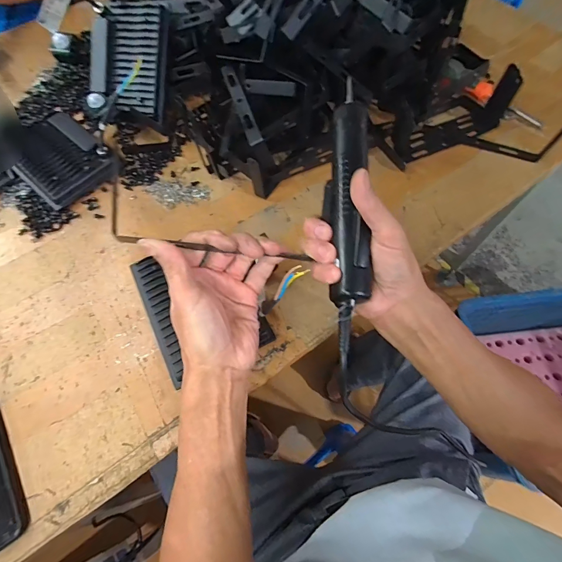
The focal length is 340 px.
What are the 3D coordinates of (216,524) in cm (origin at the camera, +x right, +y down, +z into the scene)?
(-5.2, 19.7, 27.5)

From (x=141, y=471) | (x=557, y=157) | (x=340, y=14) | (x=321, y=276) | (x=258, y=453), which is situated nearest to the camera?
(x=321, y=276)

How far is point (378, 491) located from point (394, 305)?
0.797 ft

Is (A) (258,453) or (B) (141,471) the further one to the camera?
(A) (258,453)

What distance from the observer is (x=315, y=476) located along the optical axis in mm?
525

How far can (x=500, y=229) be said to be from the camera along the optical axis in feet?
4.388

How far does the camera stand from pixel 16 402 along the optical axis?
15.40 inches

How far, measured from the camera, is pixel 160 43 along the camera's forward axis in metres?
0.543

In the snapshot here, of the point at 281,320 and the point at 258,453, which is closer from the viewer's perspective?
the point at 281,320

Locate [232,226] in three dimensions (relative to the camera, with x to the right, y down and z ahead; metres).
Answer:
(-0.072, -0.080, 0.494)

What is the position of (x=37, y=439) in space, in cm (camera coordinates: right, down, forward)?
(-27.2, 17.6, 37.4)

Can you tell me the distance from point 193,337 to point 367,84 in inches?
19.61

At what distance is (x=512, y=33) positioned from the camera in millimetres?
631

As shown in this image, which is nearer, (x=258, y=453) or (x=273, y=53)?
(x=273, y=53)

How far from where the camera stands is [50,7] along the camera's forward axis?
50.9 centimetres

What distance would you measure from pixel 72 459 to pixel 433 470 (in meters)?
0.447

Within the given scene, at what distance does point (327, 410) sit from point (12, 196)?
3.202ft

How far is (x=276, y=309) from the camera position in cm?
43.2

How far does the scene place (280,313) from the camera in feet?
1.409

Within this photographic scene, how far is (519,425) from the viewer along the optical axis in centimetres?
31.2

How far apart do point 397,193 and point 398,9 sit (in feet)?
0.790

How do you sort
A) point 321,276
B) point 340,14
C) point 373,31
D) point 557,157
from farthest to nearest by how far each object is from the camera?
point 557,157 → point 373,31 → point 340,14 → point 321,276

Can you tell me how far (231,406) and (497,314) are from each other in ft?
3.363
